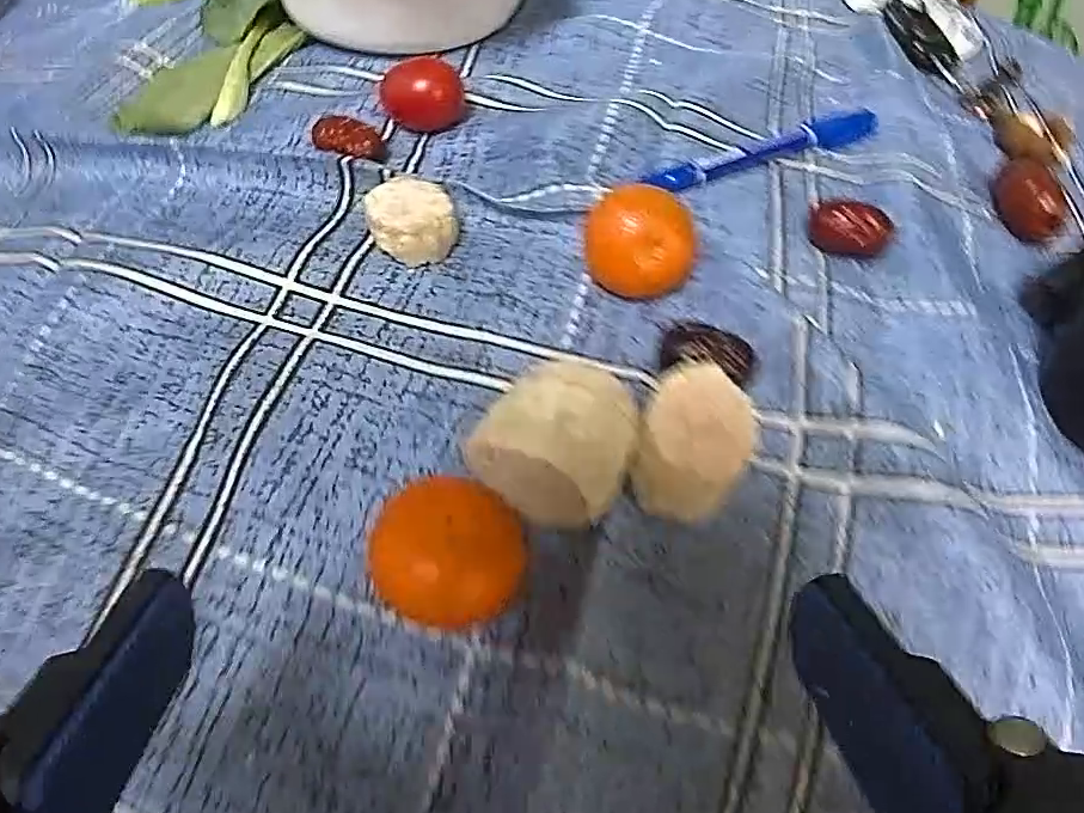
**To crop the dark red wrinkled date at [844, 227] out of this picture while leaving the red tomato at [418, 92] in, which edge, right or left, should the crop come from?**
right

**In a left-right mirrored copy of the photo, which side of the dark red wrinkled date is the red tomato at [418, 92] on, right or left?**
right

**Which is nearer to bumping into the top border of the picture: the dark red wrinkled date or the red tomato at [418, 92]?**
the red tomato

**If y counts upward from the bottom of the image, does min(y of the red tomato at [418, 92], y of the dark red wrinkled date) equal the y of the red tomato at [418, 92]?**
no

